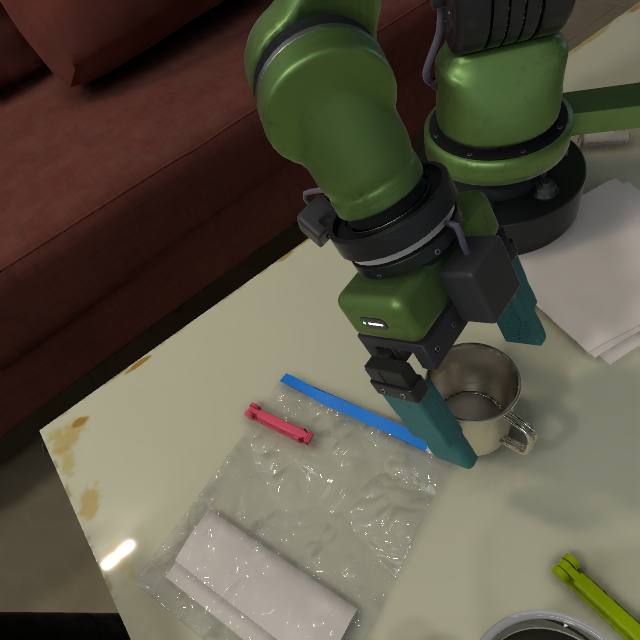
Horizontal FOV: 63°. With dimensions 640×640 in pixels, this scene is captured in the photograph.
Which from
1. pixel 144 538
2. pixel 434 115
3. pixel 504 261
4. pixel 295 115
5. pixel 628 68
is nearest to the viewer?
pixel 295 115

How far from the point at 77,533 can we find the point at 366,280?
830 mm

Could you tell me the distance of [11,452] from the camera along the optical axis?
39.79 inches

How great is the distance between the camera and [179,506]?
42.2 centimetres

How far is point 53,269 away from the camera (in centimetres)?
69.7

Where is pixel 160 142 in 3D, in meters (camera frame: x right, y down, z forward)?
(-0.232, -0.258, 0.755)

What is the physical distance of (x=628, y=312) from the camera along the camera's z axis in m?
0.437

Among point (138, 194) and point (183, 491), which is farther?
point (138, 194)

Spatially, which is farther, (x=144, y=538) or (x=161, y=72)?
(x=161, y=72)

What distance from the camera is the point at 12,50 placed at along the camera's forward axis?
3.114 feet

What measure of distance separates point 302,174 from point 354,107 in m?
0.717

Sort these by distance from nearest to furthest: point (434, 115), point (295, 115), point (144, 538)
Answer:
point (295, 115)
point (144, 538)
point (434, 115)

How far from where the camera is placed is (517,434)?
398mm

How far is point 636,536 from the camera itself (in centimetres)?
34.0

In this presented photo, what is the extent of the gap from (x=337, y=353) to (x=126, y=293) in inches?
18.49

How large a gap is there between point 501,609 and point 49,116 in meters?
0.970

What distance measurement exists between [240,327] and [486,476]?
0.889ft

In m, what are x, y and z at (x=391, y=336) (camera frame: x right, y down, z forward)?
(0.038, 0.009, 0.275)

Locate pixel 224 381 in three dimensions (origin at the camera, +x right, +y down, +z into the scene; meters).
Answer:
(-0.090, 0.058, 0.489)

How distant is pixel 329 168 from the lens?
0.790ft

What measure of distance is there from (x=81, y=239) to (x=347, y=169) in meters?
0.570

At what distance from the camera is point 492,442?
37.5 cm

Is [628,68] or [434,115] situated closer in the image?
[434,115]
